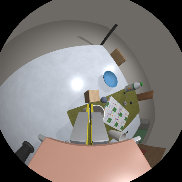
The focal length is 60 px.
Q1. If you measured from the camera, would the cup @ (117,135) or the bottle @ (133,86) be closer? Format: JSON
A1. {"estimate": "cup"}

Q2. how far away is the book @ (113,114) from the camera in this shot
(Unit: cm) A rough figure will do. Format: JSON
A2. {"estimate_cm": 36}

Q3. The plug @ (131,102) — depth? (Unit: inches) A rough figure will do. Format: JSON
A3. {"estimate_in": 19}

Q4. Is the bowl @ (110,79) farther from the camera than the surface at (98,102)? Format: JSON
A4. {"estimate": true}

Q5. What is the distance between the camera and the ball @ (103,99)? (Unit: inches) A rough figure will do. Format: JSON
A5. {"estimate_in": 13}

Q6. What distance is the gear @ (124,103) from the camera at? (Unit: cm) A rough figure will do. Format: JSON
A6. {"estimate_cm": 43}

